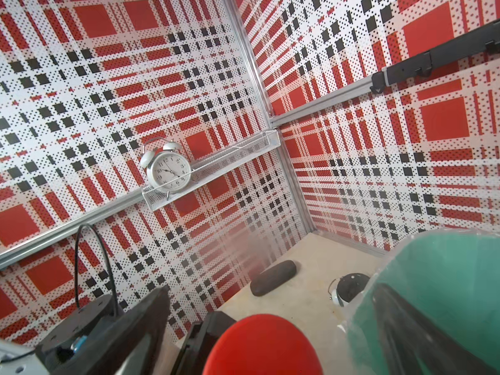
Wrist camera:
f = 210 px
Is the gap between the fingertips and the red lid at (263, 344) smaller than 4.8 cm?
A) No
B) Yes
B)
